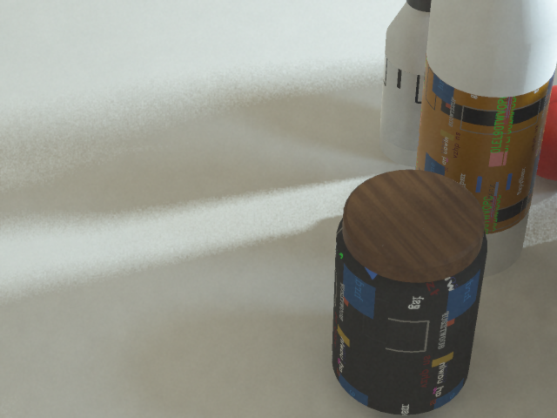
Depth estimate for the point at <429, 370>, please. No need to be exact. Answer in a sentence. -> The point at <429, 370> has a depth from the camera of 70 centimeters.
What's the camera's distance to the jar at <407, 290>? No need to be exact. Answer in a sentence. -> The depth at the jar at <407, 290> is 66 centimeters.
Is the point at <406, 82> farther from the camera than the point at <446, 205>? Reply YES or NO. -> YES.
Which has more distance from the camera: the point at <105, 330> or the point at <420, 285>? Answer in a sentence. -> For the point at <420, 285> versus the point at <105, 330>, the deeper object is the point at <105, 330>.
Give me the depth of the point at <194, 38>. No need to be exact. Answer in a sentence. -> From the lens, the point at <194, 38> is about 101 centimeters away.
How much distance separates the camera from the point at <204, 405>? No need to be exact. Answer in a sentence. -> The depth of the point at <204, 405> is 74 centimeters.
